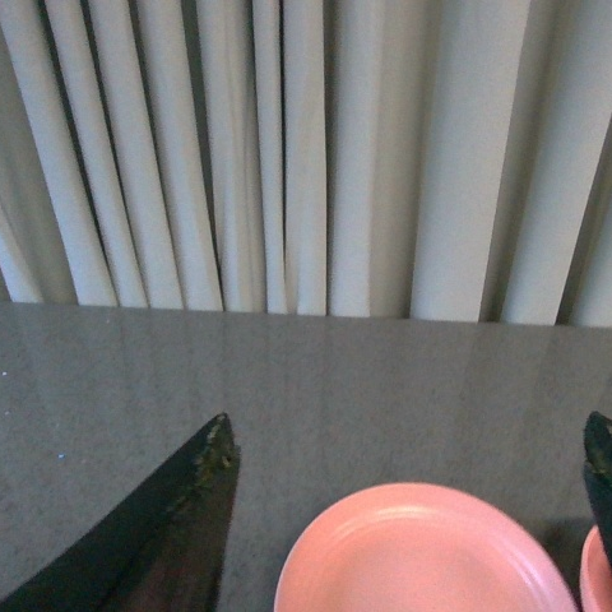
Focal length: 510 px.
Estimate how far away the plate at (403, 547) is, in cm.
36.6
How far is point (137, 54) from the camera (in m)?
0.530
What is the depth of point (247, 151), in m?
0.584
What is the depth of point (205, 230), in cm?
63.9
